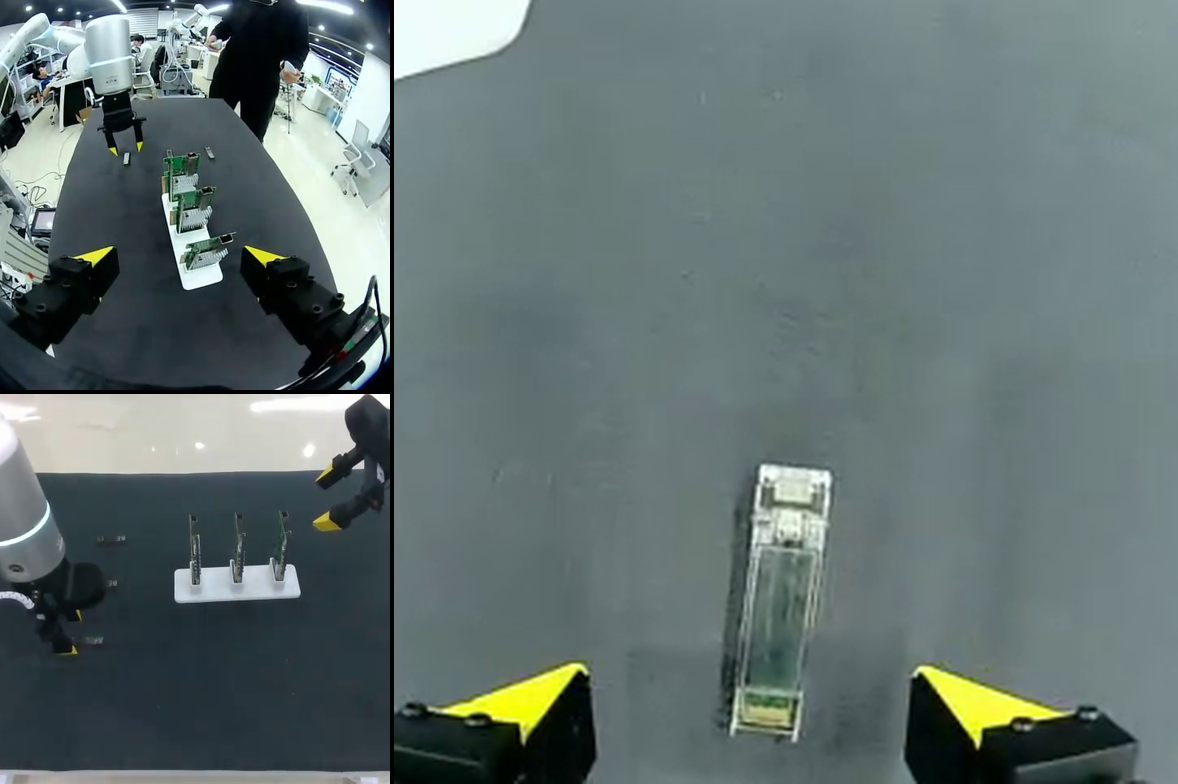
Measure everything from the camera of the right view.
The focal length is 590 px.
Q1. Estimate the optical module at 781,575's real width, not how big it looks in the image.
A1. 16 millimeters.

